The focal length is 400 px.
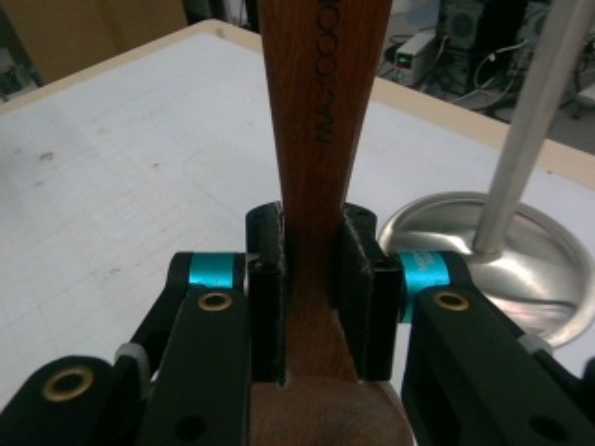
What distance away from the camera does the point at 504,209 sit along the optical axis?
26.2cm

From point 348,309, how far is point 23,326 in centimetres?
31.4

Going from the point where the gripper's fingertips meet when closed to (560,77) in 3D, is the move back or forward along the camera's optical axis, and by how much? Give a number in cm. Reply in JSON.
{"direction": "forward", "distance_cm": 9.0}

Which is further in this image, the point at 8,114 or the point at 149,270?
the point at 8,114

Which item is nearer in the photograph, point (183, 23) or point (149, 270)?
point (149, 270)

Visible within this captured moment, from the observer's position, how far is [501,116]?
1.53 metres

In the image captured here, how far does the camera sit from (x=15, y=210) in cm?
40.2

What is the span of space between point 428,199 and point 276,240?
28.7 centimetres

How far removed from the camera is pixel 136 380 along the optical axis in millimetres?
61

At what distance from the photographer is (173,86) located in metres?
0.57

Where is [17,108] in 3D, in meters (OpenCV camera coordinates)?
(-0.421, -0.173, 0.572)

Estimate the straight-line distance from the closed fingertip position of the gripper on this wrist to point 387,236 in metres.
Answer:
0.22

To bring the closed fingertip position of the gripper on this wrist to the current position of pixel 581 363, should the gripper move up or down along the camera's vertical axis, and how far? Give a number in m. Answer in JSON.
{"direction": "down", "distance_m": 0.073}

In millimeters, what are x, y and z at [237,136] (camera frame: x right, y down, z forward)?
(-70, -99, 457)

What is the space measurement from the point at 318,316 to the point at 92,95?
60.7cm

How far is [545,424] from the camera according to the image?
0.05m

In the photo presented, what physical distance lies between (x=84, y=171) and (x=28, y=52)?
1643mm

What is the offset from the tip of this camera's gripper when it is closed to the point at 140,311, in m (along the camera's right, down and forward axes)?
(-0.120, 0.059, 0.186)

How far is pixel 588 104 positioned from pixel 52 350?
172.5cm

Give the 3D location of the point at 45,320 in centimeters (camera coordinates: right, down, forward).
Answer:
(-19.7, 7.7, 30.0)

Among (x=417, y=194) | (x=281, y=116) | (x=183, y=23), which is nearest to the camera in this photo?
(x=281, y=116)

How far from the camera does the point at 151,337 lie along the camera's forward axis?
7.0cm

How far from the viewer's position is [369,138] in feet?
1.41

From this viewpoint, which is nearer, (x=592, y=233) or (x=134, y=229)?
(x=592, y=233)

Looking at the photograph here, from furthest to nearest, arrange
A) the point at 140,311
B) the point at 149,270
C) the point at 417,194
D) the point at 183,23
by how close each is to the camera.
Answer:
1. the point at 183,23
2. the point at 417,194
3. the point at 149,270
4. the point at 140,311

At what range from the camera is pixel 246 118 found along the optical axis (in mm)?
484

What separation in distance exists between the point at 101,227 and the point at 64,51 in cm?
173.2
